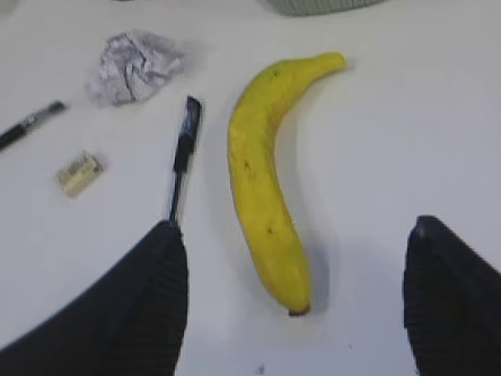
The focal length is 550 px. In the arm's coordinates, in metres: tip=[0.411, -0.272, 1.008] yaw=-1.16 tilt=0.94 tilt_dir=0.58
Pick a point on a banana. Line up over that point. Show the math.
Banana: pixel (264, 180)
Spot straight below the gripper: (375, 348)
Error right in the picture ≈ -0.062 m
Error up in the picture ≈ 0.102 m
Picture right, in the arm's axes = (cos(yaw), sin(yaw)) = (cos(-1.16), sin(-1.16)) = (0.399, -0.917)
Picture up, in the arm's axes = (-sin(yaw), cos(yaw)) = (0.917, 0.399)
Move = error right * picture right + error up * picture up = -0.062 * (0.399, -0.917) + 0.102 * (0.917, 0.399) = (0.069, 0.098) m
New position = tip + move = (0.411, -0.272) + (0.069, 0.098) = (0.480, -0.174) m
Length of the move = sqrt(0.069^2 + 0.098^2) = 0.120 m
Lined up before moving (within 0.02 m)? 0.120 >= 0.02, so no
